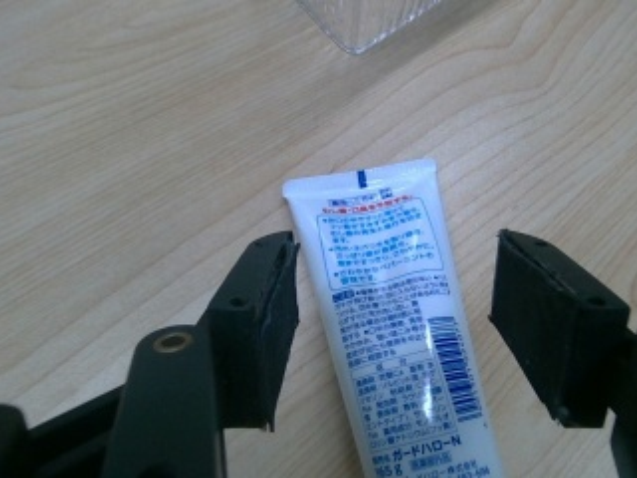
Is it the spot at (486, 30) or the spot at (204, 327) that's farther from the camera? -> My answer is the spot at (486, 30).
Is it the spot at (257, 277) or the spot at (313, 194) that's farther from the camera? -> My answer is the spot at (313, 194).
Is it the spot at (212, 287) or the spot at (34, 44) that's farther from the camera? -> My answer is the spot at (34, 44).
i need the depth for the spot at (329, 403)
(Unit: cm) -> Close to 15.6 cm.
